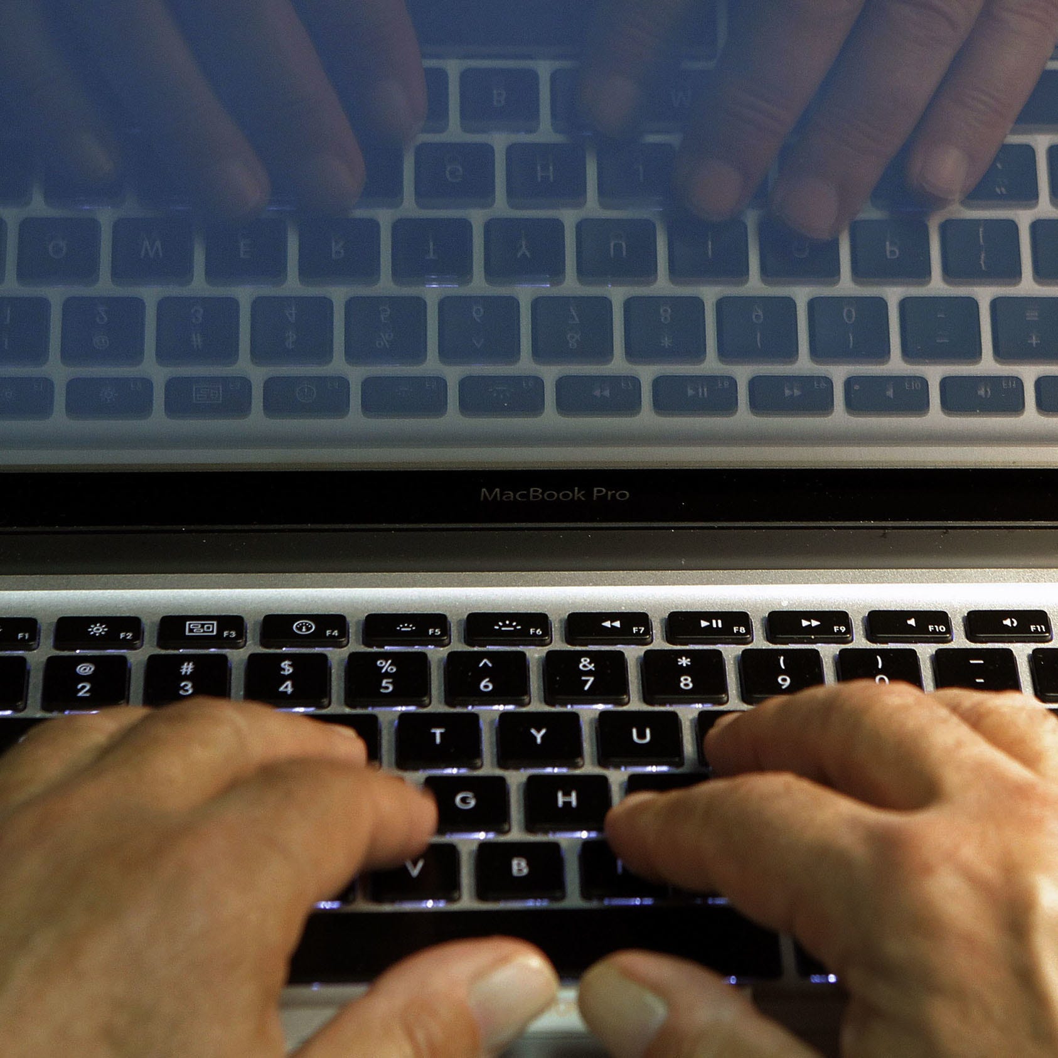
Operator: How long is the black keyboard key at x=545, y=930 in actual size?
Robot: Roughly 9.2 cm at its longest.
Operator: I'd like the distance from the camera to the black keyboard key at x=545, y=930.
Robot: Looks like 27.3 cm.
